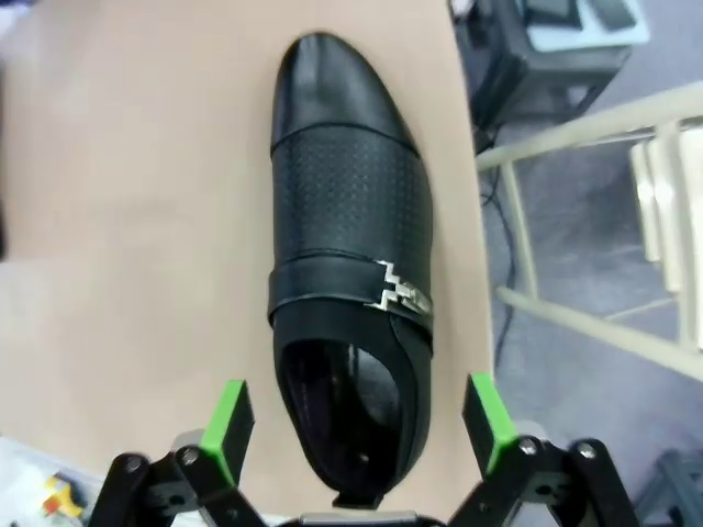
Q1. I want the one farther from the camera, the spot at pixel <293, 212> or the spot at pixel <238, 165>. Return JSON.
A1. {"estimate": "spot at pixel <238, 165>"}

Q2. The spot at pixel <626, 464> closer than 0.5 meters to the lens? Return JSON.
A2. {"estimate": false}

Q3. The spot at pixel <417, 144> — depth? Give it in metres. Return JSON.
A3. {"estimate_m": 0.239}

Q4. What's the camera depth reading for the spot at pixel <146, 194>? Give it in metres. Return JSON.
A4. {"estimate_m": 0.289}

